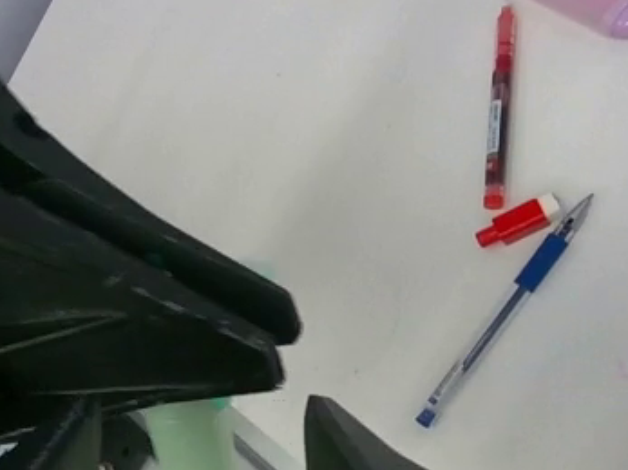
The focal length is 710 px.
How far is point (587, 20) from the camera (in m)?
0.356
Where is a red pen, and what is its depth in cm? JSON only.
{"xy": [505, 24], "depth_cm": 38.2}
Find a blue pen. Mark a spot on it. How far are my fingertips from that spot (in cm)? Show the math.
Where the fingertips would meet: at (201, 414), depth: about 14.9 cm
Blue pen: at (542, 261), depth: about 34.0 cm
Ahead = object depth - fingertip depth = 34.0 - 14.9 = 19.1 cm
Right of the fingertips: about 16.2 cm
Down from the fingertips: about -4.9 cm
Total distance = sqrt(ahead^2 + right^2 + down^2) = sqrt(19.1^2 + 16.2^2 + (-4.9)^2) = 25.5 cm
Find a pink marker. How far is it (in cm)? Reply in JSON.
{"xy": [603, 2], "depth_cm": 34.7}
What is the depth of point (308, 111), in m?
0.454
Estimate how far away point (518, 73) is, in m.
0.376
